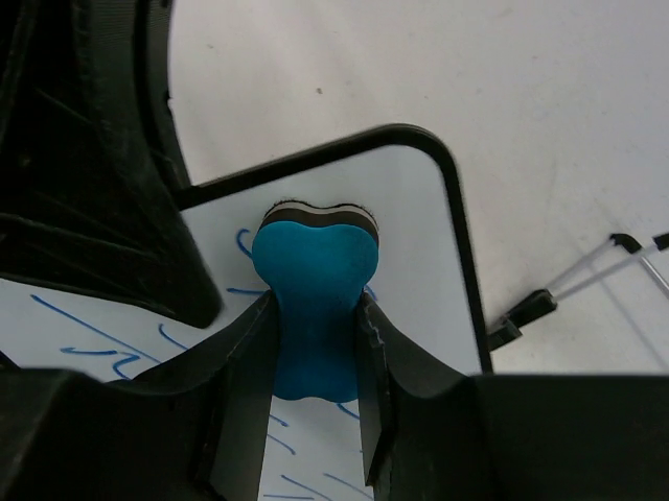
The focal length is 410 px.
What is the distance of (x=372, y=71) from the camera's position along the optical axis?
39.6 centimetres

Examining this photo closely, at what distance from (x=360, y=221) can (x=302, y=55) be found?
33.8 centimetres

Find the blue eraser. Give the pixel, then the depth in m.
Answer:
(314, 256), 0.119 m

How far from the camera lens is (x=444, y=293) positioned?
147 mm

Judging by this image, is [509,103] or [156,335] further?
[509,103]

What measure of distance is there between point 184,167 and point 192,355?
0.270ft

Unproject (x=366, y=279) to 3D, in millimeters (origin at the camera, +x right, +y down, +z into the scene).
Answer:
(10, 7, 125)

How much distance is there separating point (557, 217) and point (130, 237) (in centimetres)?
35.4

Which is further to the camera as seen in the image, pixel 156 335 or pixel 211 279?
pixel 156 335

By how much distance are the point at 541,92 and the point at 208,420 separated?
17.08 inches

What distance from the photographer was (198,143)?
0.382 meters

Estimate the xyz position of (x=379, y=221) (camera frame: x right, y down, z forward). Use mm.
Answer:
(15, -12, 136)

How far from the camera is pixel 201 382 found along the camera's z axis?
7.0cm

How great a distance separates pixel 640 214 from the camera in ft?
1.197

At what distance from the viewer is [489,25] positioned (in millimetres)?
406

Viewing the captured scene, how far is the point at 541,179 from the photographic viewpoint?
0.372 meters

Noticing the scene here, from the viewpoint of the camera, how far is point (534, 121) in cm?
38.4

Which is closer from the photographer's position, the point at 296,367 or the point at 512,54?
the point at 296,367
